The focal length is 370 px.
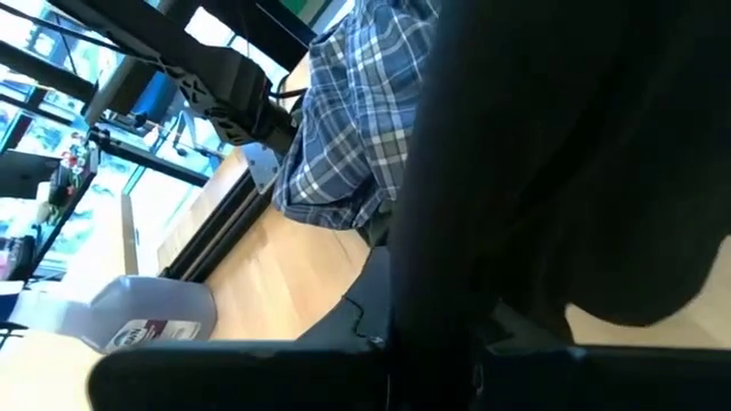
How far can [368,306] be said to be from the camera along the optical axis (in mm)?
72

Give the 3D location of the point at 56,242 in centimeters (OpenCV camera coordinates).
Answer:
(-125.2, 13.3, 146.7)

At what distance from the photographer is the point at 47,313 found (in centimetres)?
40.4

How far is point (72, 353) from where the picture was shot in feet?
2.476

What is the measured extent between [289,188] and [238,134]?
0.418ft

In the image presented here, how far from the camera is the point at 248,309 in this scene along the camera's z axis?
1.571 ft

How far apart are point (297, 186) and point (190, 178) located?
1.721 meters

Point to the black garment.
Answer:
(571, 171)

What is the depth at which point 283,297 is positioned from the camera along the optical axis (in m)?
0.445

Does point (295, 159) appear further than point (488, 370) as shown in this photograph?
Yes

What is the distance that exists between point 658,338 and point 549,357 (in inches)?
9.84

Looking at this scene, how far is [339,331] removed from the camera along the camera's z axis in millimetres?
62

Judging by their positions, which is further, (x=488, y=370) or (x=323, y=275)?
(x=323, y=275)

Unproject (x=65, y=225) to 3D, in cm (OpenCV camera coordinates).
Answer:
(-117.0, 6.2, 141.2)

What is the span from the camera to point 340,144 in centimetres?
29.1

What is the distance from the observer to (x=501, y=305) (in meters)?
0.073

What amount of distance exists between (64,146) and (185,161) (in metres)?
0.604

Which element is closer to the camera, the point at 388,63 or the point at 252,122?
the point at 388,63
